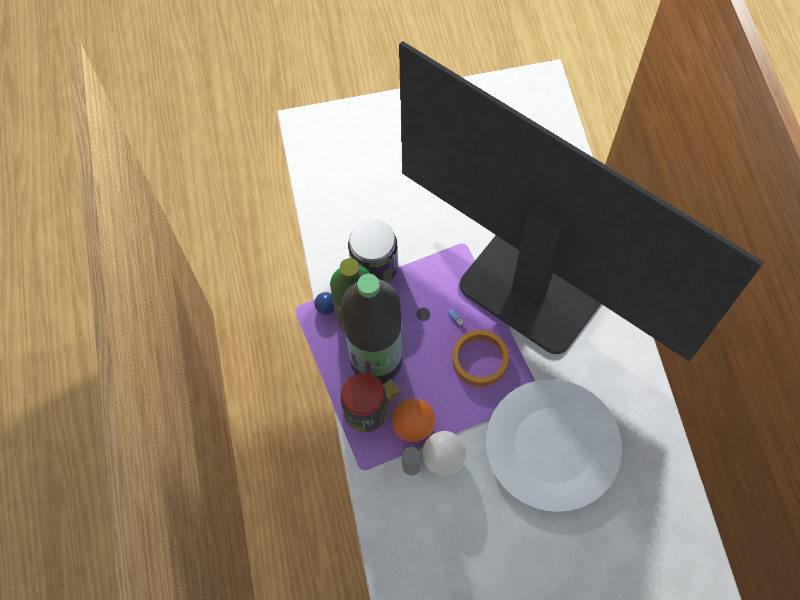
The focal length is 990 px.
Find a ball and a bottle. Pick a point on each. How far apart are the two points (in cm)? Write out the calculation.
Ball: at (444, 453), depth ≈ 152.8 cm
Bottle: at (373, 327), depth ≈ 142.4 cm
Offset across the image ≈ 22.5 cm
Depth offset = 152.8 - 142.4 = 10.4 cm
Distance = sqrt(offset across the image^2 + depth offset^2) = sqrt(22.5^2 + 10.4^2) = 24.8 cm
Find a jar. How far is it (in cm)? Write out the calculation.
Location: (364, 402)
Opposite edges: (341, 402), (386, 402)
Apparent size = 386 - 341 = 45 px
True size ≈ 7.0 cm
Distance from the camera = focal length * true size / apparent size = 990 * 7.0 / 45 = 154.0 cm
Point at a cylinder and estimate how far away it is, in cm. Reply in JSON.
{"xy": [411, 461], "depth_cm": 152.7}
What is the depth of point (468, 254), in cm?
173.7
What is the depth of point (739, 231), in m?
1.676
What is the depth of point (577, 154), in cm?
129.2
